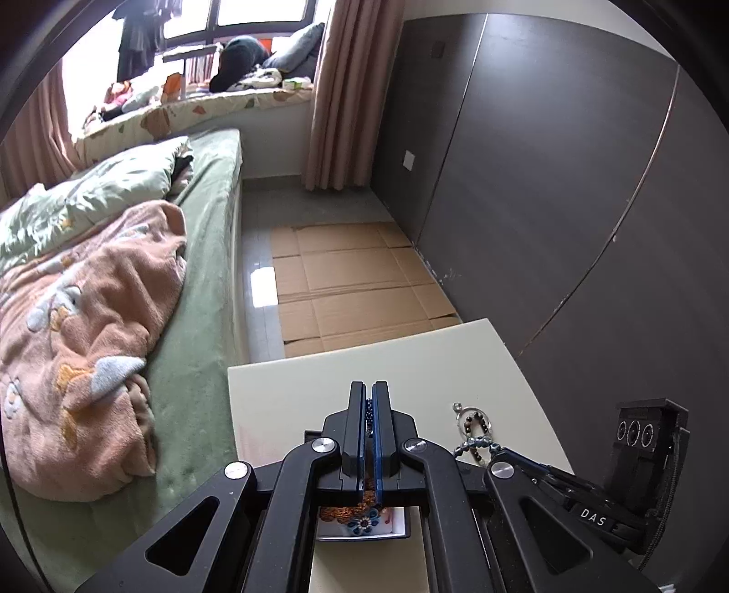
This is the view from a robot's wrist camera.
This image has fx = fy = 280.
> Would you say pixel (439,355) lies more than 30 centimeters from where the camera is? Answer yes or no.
Yes.
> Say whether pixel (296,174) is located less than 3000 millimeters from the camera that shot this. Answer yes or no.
Yes.
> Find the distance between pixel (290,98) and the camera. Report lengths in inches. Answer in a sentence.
The distance from the camera to pixel (290,98) is 45 inches.
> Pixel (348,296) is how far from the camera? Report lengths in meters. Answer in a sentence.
The camera sees pixel (348,296) at a depth of 1.08 meters.
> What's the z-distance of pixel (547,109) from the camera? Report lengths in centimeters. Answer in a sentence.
Pixel (547,109) is at a depth of 50 centimeters.
